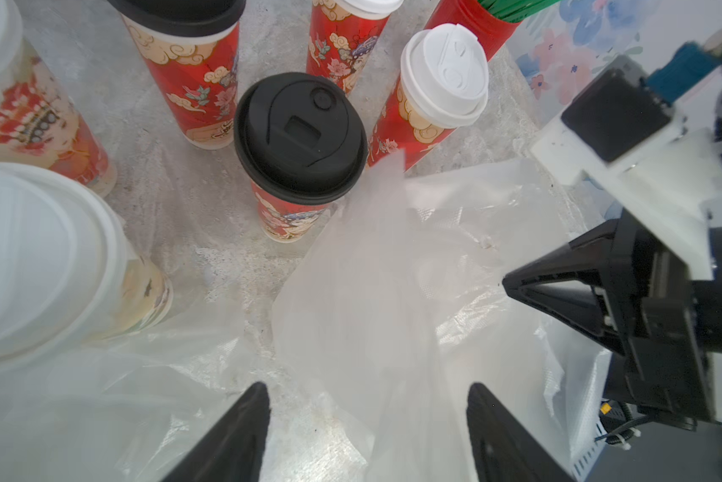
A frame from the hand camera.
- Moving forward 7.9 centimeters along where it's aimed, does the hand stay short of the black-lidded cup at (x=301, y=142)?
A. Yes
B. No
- A.
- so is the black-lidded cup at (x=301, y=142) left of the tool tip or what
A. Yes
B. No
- A.
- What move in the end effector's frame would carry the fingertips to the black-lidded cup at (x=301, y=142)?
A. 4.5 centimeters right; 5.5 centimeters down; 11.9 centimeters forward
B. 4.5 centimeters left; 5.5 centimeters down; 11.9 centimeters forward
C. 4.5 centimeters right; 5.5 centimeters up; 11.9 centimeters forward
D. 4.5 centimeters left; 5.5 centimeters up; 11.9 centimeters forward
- D.
